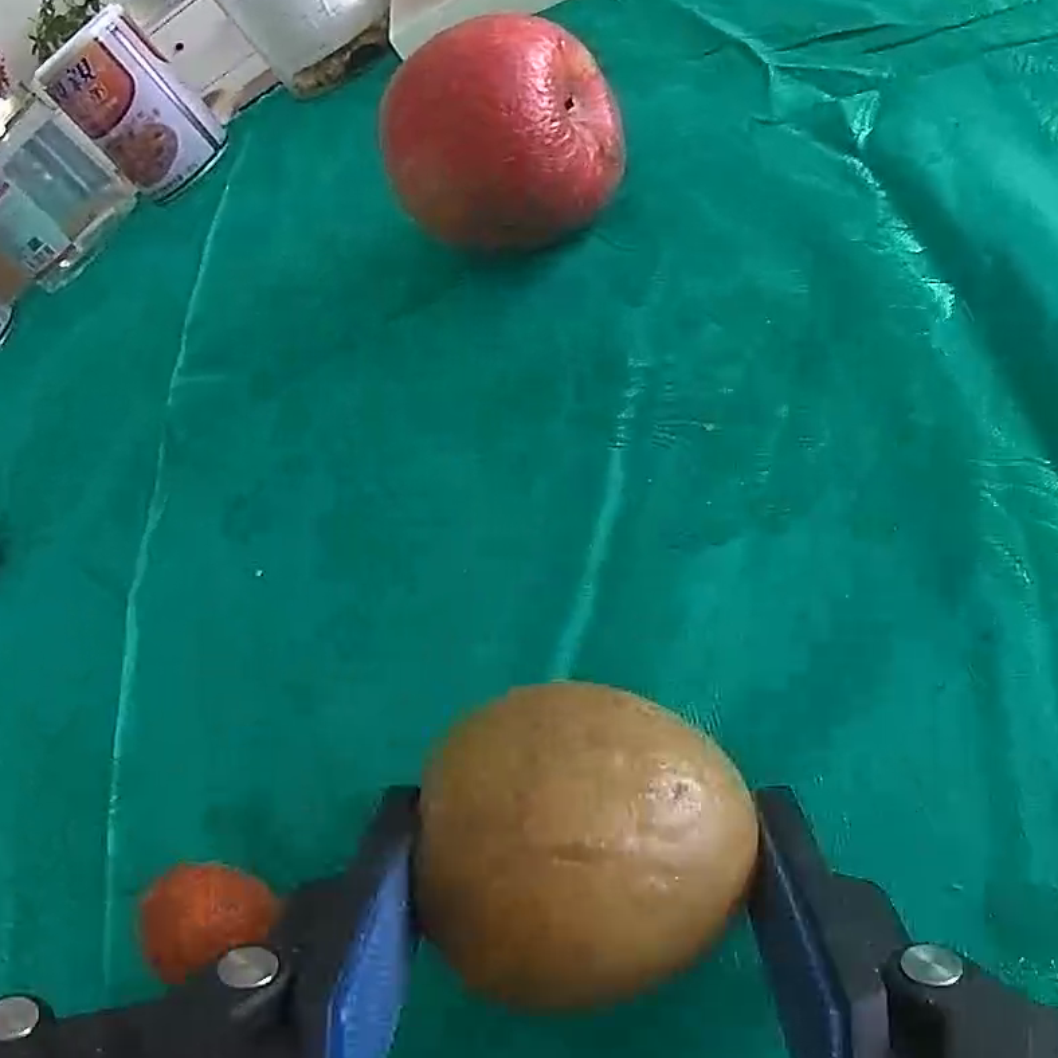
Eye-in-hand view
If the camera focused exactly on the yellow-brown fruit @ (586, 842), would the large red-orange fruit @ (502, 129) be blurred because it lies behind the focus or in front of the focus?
Behind the focus
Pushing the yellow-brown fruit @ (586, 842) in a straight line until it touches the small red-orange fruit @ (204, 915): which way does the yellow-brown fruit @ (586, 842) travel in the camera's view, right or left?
Left
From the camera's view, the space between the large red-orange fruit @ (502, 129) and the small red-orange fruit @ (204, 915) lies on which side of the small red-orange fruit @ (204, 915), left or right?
Right
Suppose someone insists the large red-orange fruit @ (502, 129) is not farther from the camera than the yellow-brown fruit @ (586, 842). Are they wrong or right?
Wrong
